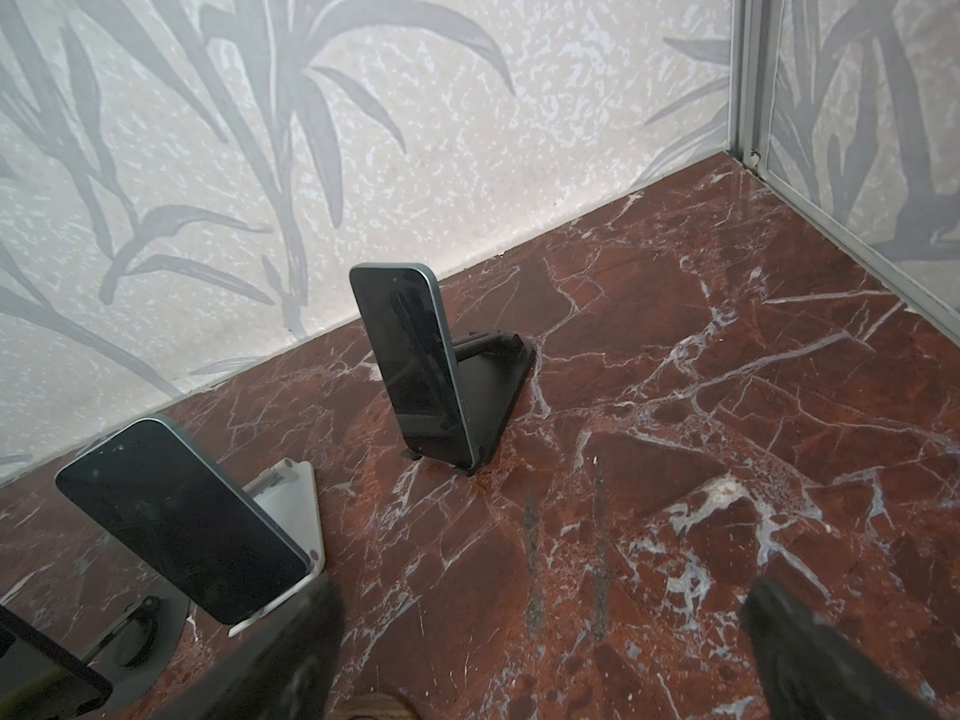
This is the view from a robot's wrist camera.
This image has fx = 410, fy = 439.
**In an unaltered print of this photo, which half, left or right, should you tell a friend to check for the part of the white stand at (283, 491)?**
Left.

**With the camera turning leftward, would whatever is at the centre of the current view leave the shot later or earlier than the white stand at (283, 491)?**
Earlier.

